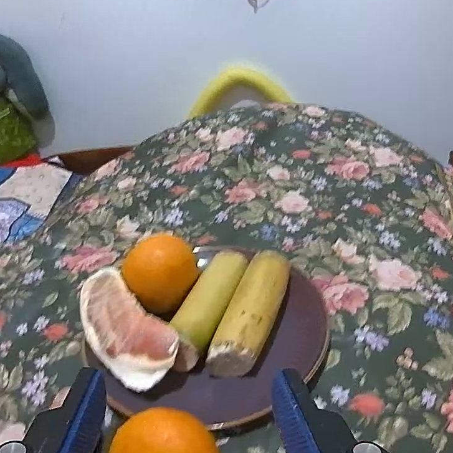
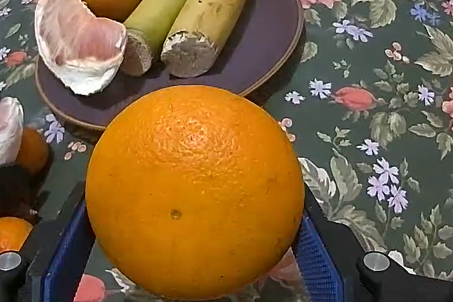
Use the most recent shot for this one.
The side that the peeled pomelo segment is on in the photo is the left.
